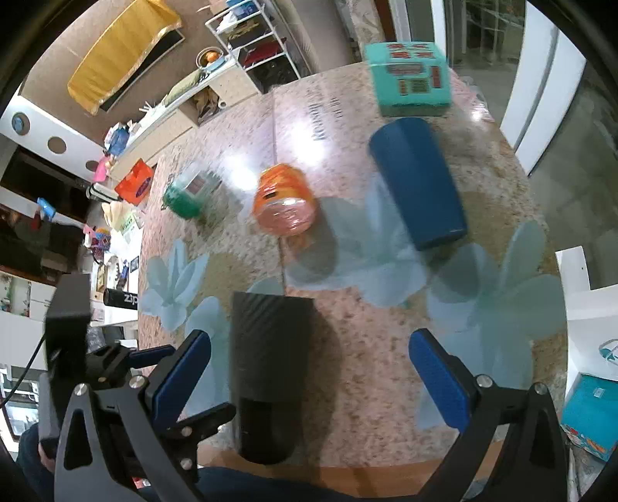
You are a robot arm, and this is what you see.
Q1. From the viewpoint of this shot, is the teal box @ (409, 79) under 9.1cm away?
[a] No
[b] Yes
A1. [a]

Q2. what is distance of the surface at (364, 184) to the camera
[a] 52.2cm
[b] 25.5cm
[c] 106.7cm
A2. [b]

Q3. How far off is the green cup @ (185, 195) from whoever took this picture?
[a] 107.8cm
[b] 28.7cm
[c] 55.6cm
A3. [b]

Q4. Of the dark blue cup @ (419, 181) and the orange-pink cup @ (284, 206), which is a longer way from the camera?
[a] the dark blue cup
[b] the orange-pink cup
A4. [b]

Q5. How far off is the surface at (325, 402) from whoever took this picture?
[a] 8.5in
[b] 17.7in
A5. [a]

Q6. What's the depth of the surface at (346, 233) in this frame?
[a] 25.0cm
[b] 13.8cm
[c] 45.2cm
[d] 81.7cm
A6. [a]

